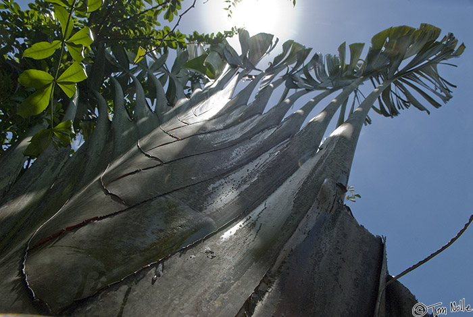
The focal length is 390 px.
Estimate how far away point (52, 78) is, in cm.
60.2
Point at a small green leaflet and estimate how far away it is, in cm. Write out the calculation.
Position in the image: (42, 50)
Endpoints: (23, 55), (60, 44)
Span in the image = sqrt((60 - 23)**2 + (55 - 44)**2) = 39 px
Actual span ~ 6.0 cm
Distance from the camera = focal length * actual span / span in the image = 390 * 6.0 / 39 = 60.0 cm
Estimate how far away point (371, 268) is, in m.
0.662
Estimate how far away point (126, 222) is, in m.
0.620
